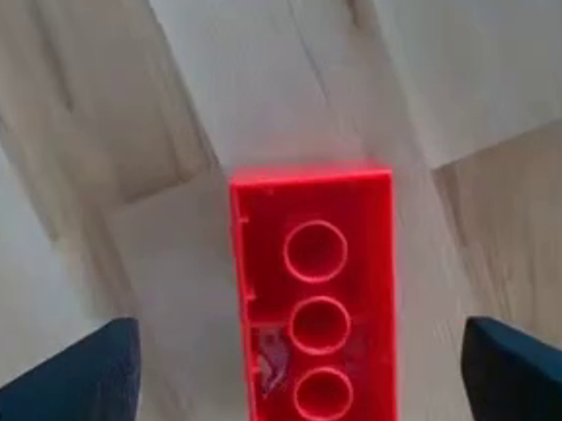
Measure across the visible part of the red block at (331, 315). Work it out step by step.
Physical size ≈ 3.1 cm
Edges: (242, 320), (392, 313)
Apparent size = sqrt((392 - 242)^2 + (320 - 313)^2) = 150 px
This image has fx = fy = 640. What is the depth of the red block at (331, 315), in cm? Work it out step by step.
Depth = focal length * physical size / apparent size = 640 * 3.1 / 150 = 13.2 cm
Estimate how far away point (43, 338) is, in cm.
15.6
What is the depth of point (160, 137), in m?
0.144
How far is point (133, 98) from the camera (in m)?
0.142
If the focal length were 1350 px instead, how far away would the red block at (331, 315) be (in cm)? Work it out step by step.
Depth = focal length * physical size / apparent size = 1350 * 3.1 / 150 = 27.9 cm
